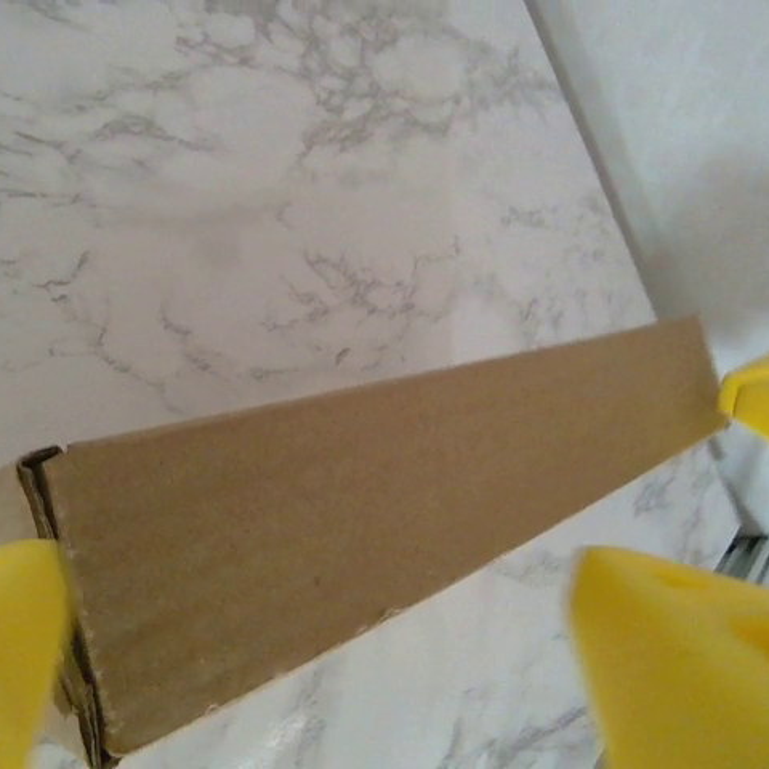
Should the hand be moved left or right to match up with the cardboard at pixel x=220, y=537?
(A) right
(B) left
B

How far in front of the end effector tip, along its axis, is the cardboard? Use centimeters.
1.7 centimetres

